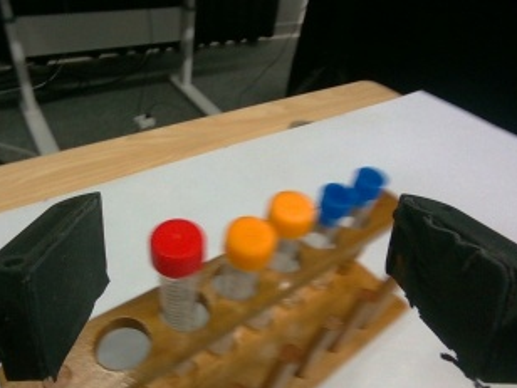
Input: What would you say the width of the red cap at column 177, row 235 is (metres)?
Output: 0.018
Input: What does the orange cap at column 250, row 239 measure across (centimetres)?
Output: 2.0
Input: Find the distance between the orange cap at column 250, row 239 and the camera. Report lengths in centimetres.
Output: 14.4
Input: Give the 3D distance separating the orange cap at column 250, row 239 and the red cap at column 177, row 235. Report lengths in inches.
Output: 1.2
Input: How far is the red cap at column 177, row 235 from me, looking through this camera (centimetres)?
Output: 13.3
